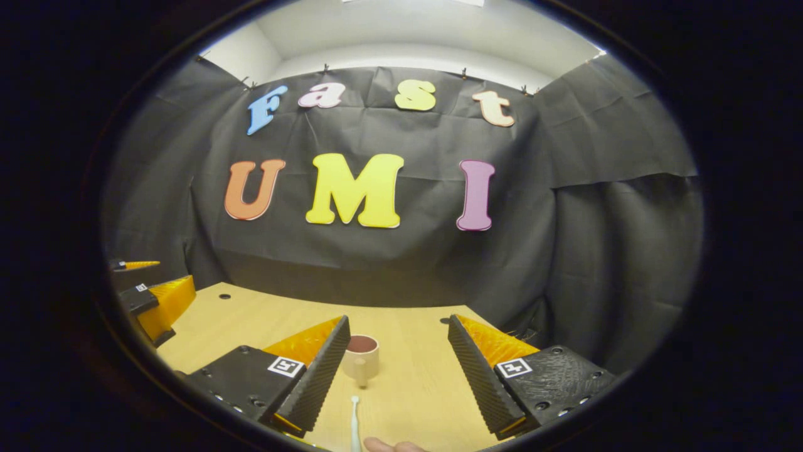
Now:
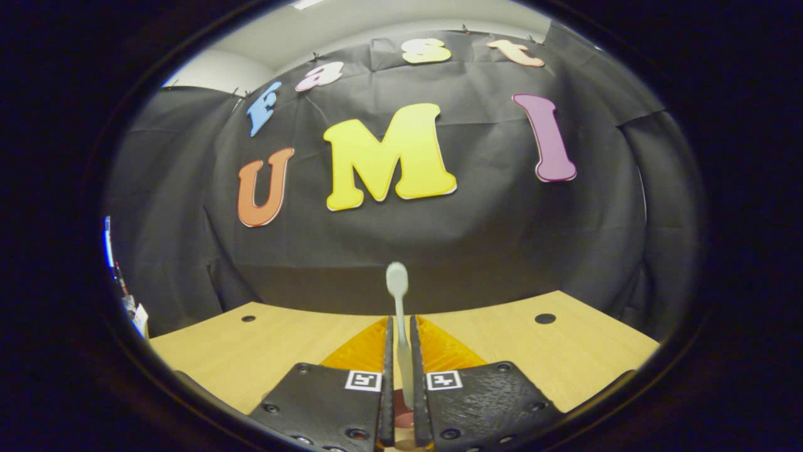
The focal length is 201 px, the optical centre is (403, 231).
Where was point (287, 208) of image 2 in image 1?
[272, 211]
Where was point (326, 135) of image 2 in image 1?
[315, 161]
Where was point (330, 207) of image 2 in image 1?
[308, 219]
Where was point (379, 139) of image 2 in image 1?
[354, 177]
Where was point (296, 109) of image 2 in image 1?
[294, 123]
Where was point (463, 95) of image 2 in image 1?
[426, 150]
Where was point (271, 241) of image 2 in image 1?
[252, 234]
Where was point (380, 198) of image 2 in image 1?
[346, 221]
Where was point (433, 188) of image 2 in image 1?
[383, 222]
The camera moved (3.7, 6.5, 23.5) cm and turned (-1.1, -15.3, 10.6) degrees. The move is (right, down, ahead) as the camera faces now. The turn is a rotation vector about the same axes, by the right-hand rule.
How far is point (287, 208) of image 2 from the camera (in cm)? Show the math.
Match in image 1: (272, 211)
Lens distortion: too large to triangulate
Depth ≈ 56.3 cm
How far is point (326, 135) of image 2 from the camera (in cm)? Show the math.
Match in image 1: (315, 161)
Lens distortion: too large to triangulate
Depth ≈ 54.9 cm
